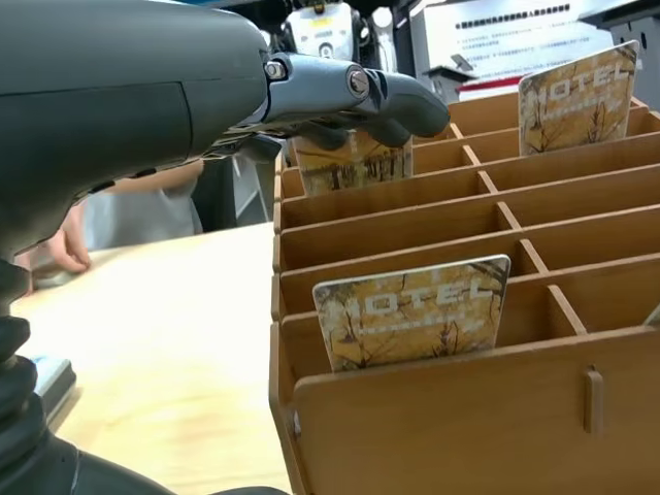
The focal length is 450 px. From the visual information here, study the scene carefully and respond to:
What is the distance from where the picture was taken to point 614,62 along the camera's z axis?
0.661 ft

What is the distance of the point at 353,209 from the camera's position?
21.6cm

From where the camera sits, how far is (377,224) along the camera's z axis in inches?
7.76

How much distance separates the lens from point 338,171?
8.26 inches

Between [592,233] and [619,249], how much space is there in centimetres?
1.4

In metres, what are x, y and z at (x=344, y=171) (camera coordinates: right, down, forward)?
(0.007, -0.035, 0.210)

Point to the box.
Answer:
(507, 413)

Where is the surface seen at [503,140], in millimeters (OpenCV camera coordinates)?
(91, -56, 234)

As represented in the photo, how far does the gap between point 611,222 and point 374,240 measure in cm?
9.5

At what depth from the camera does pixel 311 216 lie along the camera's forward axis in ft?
0.71

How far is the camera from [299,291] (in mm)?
179

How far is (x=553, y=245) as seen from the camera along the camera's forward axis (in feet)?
0.59

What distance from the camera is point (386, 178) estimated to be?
0.21m
